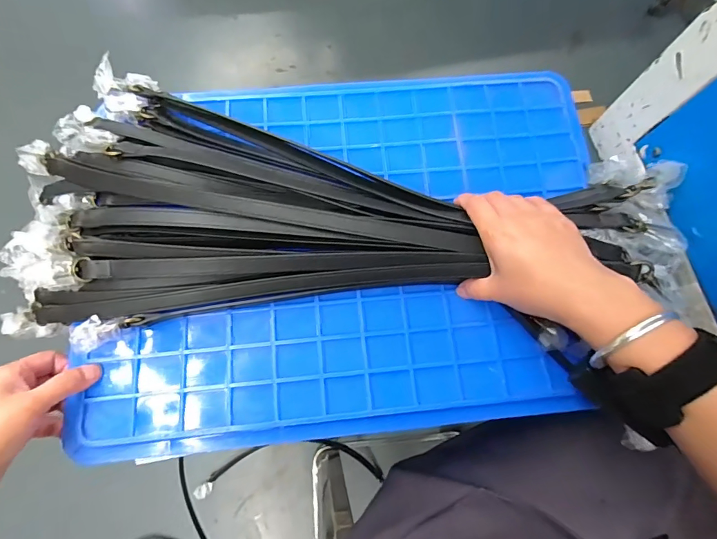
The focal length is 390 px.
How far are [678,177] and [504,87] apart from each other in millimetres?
188

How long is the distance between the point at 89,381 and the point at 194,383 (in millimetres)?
83

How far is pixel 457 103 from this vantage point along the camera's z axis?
412 millimetres

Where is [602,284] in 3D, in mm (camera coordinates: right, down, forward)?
(161, 10, 259)

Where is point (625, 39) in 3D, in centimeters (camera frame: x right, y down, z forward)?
(95.6, -82.1, 136.5)

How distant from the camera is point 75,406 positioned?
335 mm

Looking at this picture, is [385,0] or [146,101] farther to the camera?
[385,0]

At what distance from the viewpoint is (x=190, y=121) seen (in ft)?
1.282

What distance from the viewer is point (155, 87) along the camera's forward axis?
424mm

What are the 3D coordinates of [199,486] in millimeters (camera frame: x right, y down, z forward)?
(-372, 509, 955)

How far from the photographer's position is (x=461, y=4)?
1.779 metres

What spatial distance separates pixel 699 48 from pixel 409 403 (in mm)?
367

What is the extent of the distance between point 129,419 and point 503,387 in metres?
0.318

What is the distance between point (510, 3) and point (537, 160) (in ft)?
5.738

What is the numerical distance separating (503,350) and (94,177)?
392 mm

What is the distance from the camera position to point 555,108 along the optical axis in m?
0.412

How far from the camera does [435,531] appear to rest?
0.343 meters

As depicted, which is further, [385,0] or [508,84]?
[385,0]

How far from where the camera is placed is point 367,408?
1.116ft

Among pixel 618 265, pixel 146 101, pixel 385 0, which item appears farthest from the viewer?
pixel 385 0

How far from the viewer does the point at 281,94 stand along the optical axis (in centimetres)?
41.6

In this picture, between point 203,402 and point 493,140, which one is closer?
point 203,402

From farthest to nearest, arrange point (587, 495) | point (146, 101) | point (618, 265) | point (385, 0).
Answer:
1. point (385, 0)
2. point (146, 101)
3. point (587, 495)
4. point (618, 265)
